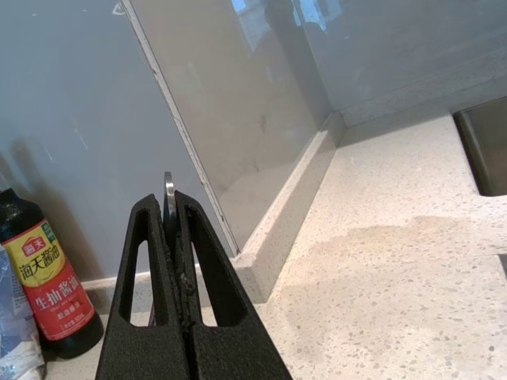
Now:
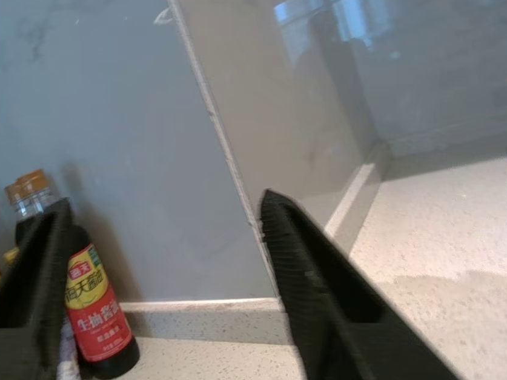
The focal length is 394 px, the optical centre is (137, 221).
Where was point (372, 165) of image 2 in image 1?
[325, 132]
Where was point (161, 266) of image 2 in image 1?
[119, 238]
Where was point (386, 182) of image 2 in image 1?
[340, 148]
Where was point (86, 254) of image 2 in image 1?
[39, 229]
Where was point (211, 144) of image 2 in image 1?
[156, 104]
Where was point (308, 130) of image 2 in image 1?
[259, 95]
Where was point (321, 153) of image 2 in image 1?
[273, 118]
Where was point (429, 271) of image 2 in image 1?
[380, 222]
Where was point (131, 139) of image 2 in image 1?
[77, 106]
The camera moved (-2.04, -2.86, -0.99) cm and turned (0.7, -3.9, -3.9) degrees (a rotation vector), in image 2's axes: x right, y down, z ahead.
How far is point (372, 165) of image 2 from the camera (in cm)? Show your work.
Match in image 1: (325, 132)
Lens distortion: small
Without the rotation = (325, 132) rotated by (-0.7, 3.9, 3.9) degrees = (364, 148)
Shift in y = 148 - 165 = -17 px
Pixels from centre = 148 - 221 = -73 px
Depth = (focal length × move down - pixels from centre × move ahead) / shift = (394 × (-2.86) - (-73) × (-0.99)) / (-17) = (-1126.84 - 72.27) / (-17) = -1199.11 / (-17) = 70.5 cm
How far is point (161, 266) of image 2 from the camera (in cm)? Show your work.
Match in image 1: (119, 238)
Lens distortion: small
Without the rotation = (119, 238) rotated by (-0.7, 3.9, 3.9) degrees = (145, 242)
Shift in y = 242 - 266 = -24 px
Pixels from centre = 242 - 221 = 21 px
Depth = (focal length × move down - pixels from centre × move ahead) / shift = (394 × (-2.86) - 21 × (-0.99)) / (-24) = (-1126.84 - (-20.79)) / (-24) = -1106.05 / (-24) = 46.1 cm
